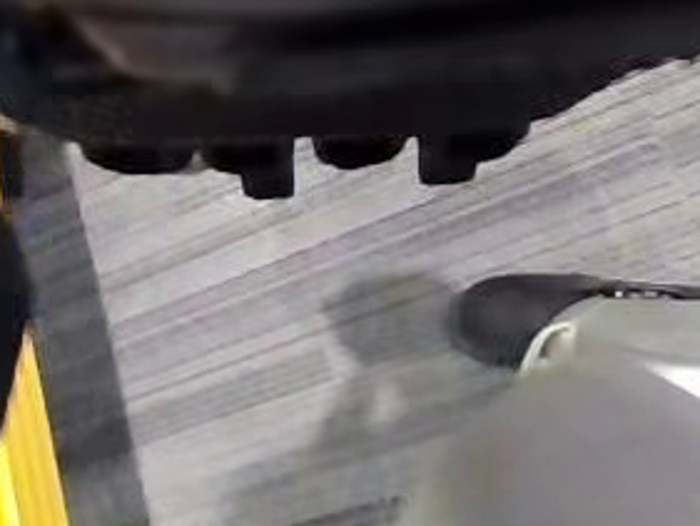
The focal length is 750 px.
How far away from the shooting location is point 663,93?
61.2 cm

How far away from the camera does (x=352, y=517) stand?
620 mm

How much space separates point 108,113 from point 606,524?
12.7cm

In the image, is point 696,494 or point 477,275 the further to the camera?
point 477,275

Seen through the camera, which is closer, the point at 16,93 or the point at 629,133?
the point at 16,93

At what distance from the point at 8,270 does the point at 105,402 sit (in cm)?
65.3

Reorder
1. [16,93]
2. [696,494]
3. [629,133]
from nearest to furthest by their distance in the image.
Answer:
[16,93], [696,494], [629,133]

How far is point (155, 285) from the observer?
2.229 ft

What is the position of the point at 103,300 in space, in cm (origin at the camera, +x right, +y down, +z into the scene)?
(-23.2, 3.7, 68.9)

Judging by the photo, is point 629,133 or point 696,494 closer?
point 696,494

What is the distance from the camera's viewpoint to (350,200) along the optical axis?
650 mm

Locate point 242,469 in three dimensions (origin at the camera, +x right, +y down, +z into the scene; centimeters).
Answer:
(-9.1, 18.2, 64.3)

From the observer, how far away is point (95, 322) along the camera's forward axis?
2.256 feet

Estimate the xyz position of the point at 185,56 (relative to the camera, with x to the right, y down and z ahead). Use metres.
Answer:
(-0.012, -0.015, 0.056)

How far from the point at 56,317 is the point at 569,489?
24.46 inches

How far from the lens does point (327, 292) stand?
0.644 m

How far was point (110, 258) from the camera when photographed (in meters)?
0.693

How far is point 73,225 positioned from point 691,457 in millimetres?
626

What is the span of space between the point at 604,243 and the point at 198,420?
361 millimetres

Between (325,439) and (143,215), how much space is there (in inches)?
10.47

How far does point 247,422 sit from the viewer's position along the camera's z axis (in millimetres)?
646

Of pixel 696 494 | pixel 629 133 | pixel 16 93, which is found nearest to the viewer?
pixel 16 93

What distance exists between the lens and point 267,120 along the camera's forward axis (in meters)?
0.068
